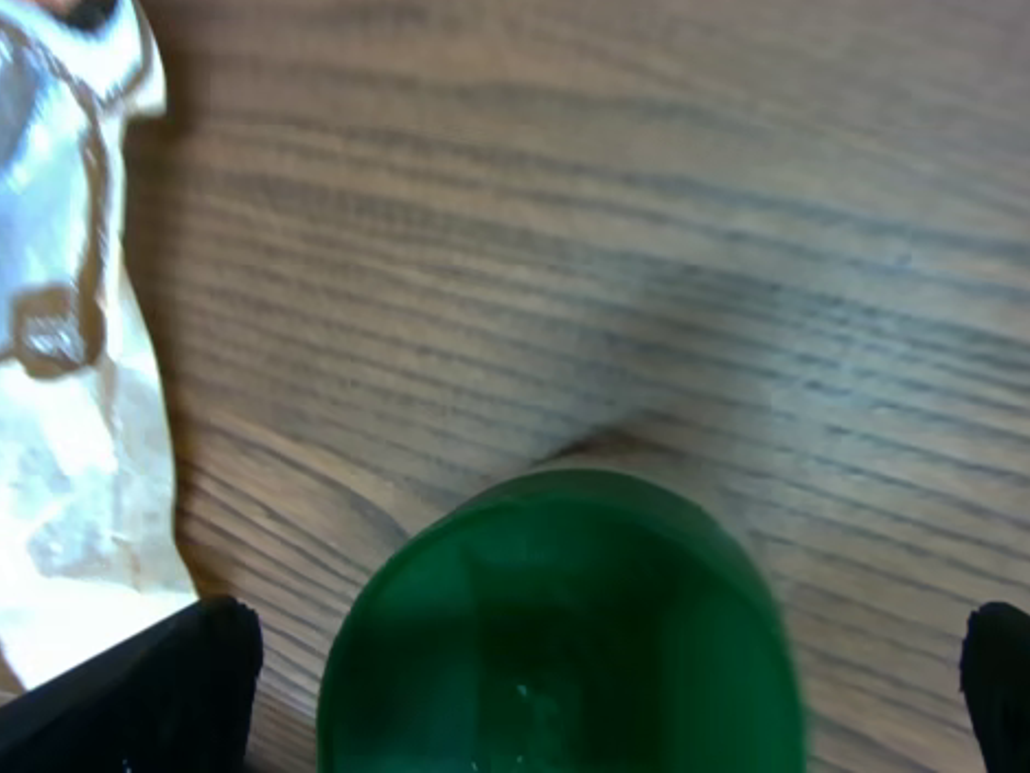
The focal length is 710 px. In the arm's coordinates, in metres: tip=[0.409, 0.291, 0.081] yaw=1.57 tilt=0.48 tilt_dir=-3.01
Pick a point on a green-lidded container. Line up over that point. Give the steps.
Green-lidded container: at (559, 642)
Going straight down, the gripper lands at: (623, 636)
Offset right in the image ≈ -0.008 m
Offset up in the image ≈ 0.001 m
Image right, in the arm's axes = (cos(yaw), sin(yaw)) = (cos(1.57), sin(1.57)) = (0.001, 1.000)
Image up, in the arm's axes = (-sin(yaw), cos(yaw)) = (-1.000, 0.001)
Move = offset right * image right + offset up * image up = -0.008 * (0.001, 1.000) + 0.001 * (-1.000, 0.001) = (-0.001, -0.008) m
Target = tip + move = (0.409, 0.291) + (-0.001, -0.008) = (0.408, 0.283) m
Length of the move = sqrt((-0.001)^2 + (-0.008)^2) = 0.008 m
Lined up before the move (within 0.02 m)? 0.008 < 0.02, so yes
